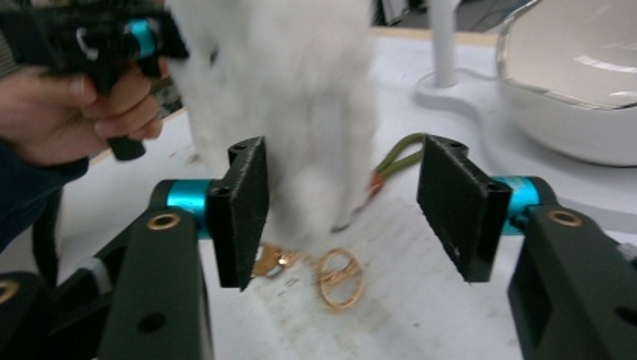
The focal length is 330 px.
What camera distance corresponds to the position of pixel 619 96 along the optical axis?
0.213 metres

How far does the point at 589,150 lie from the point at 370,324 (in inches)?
6.00

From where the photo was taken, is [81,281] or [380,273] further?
[380,273]

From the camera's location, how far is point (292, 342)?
0.185 m

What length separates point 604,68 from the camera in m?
0.217

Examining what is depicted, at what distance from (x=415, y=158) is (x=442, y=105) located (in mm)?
80

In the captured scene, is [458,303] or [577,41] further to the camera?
[577,41]

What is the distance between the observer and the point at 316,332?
18.5 cm

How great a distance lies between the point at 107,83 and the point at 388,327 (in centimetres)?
22.4

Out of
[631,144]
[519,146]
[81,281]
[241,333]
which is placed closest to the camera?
[81,281]

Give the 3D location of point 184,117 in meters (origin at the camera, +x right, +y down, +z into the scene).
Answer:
(-0.211, -0.097, 0.512)

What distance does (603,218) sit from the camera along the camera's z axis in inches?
7.02

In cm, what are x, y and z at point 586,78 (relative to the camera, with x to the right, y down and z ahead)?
(18.2, -6.8, 21.9)

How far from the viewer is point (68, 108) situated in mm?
227

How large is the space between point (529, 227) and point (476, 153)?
19.9cm

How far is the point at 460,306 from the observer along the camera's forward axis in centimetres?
17.2

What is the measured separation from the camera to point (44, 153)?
0.241 meters
